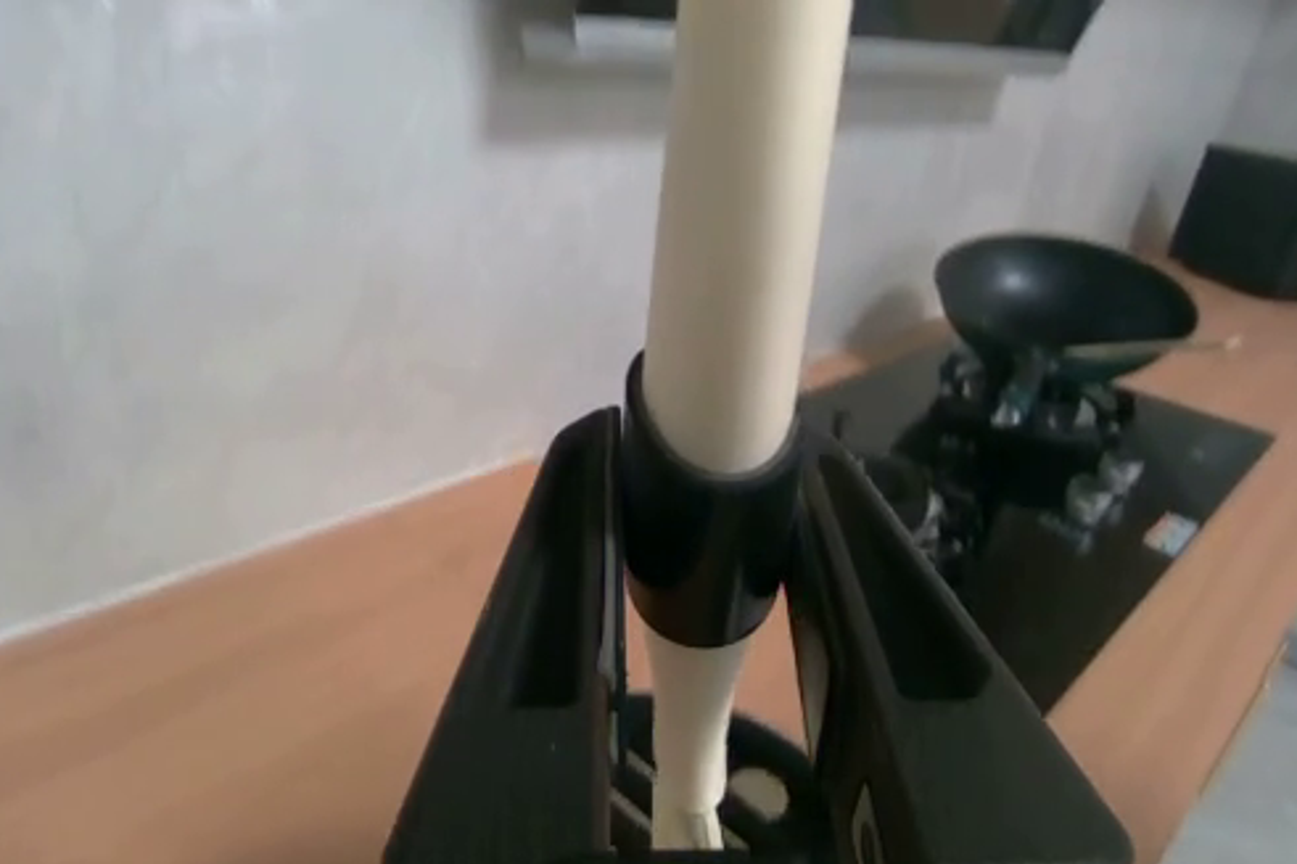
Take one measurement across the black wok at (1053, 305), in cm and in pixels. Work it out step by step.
True span: about 25.3 cm
Endpoints: (938, 285), (1193, 331)
Apparent span = sqrt((1193 - 938)^2 + (331 - 285)^2) = 259 px
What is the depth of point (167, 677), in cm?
51.0
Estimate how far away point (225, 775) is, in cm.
45.4
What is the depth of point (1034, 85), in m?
1.085
